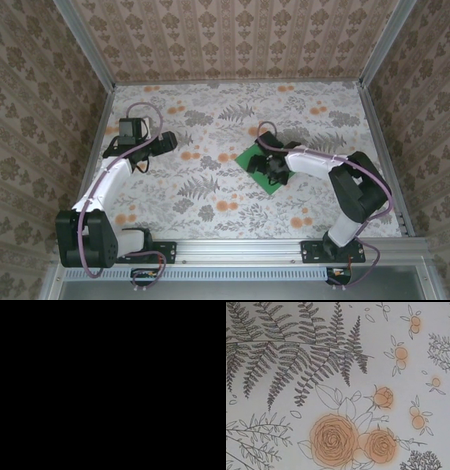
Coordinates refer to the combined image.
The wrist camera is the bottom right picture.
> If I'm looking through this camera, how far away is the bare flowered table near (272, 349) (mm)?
227 millimetres
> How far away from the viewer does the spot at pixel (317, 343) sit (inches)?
9.6 inches
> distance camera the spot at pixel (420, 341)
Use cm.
28.8 centimetres
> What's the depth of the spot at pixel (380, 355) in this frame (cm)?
26.7 centimetres
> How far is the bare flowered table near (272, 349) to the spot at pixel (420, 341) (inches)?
5.5 inches
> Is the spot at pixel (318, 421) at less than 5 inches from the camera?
no
